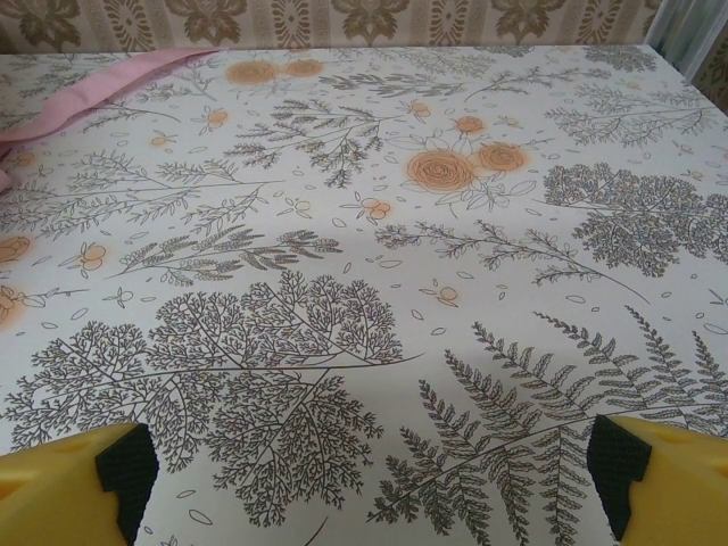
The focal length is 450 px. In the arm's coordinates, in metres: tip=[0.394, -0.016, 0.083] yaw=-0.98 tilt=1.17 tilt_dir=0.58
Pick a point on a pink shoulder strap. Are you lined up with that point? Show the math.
Pink shoulder strap: pixel (91, 85)
Going straight down, the gripper lands at: (371, 523)
Gap right in the image ≈ -0.188 m
Gap up in the image ≈ 0.267 m
Image right, in the arm's axes = (cos(yaw), sin(yaw)) = (cos(-0.98), sin(-0.98)) = (0.557, -0.830)
Image up, in the arm's axes = (-sin(yaw), cos(yaw)) = (0.830, 0.557)
Move = gap right × image right + gap up × image up = -0.188 × (0.557, -0.830) + 0.267 × (0.830, 0.557) = (0.117, 0.305) m
Target = tip + move = (0.394, -0.016) + (0.117, 0.305) = (0.511, 0.289) m
Length of the move = √(0.117² + 0.305²) = 0.327 m
Lined up (within 0.02 m)? 0.327 ≥ 0.02, so no
